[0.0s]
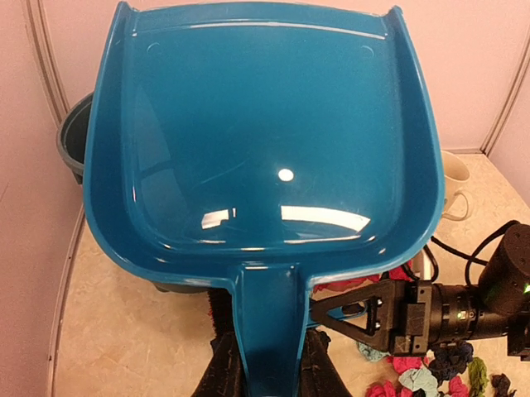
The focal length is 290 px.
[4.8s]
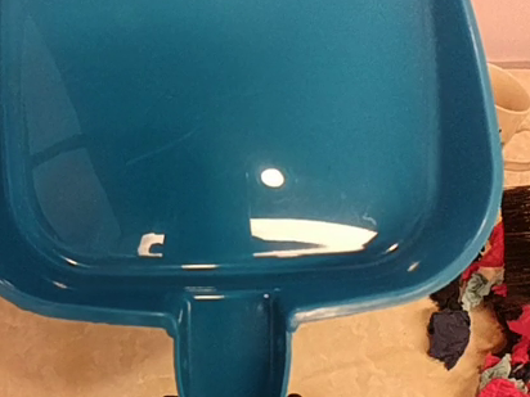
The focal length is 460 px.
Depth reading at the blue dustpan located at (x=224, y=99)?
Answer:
Roughly 10.2 cm.
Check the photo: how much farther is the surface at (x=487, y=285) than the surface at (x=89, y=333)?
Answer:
Roughly 5.8 cm.
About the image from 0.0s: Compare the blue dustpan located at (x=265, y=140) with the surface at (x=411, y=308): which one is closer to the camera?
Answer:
The blue dustpan located at (x=265, y=140).
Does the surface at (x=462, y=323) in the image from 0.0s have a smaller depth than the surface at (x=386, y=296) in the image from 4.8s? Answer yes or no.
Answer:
No.
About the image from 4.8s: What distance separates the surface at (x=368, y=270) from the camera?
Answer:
Roughly 9.7 cm.
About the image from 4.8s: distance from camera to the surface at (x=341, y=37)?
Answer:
Roughly 10.6 cm.
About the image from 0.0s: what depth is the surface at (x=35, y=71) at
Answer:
Roughly 39.1 cm.
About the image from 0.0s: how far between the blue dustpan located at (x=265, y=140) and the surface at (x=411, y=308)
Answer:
Roughly 18.6 cm.
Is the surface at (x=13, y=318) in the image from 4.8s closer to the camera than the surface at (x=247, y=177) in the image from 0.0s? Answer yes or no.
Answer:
No.
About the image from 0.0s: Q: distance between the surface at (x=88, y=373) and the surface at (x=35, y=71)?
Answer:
Roughly 52.7 cm.
